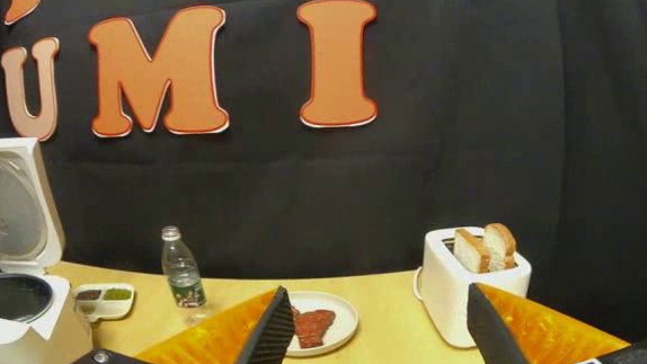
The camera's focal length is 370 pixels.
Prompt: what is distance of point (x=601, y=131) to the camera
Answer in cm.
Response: roughly 62 cm

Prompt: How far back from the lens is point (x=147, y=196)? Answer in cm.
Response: roughly 81 cm

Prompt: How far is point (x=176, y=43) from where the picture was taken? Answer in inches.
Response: roughly 28 in

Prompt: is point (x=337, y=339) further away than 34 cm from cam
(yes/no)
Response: yes

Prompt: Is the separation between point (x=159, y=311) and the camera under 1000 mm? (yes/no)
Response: yes

